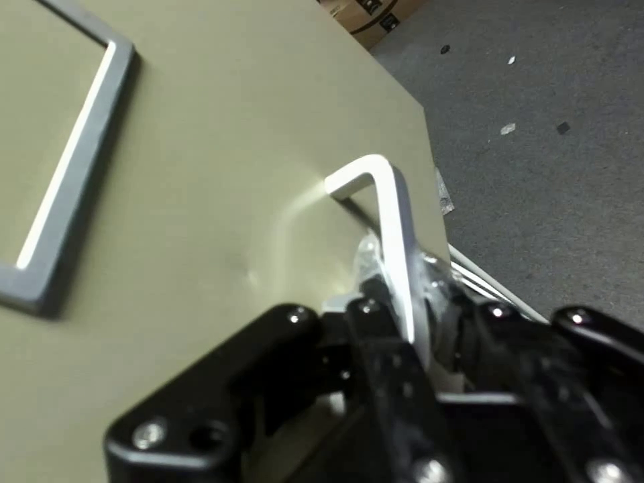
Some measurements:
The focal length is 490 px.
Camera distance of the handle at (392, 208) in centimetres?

17 centimetres

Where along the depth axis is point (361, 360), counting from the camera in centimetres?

10 centimetres

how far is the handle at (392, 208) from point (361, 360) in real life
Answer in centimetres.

8 centimetres

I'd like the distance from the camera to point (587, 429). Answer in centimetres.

8 centimetres

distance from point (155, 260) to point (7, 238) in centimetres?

4 centimetres

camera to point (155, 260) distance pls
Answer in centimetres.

14 centimetres

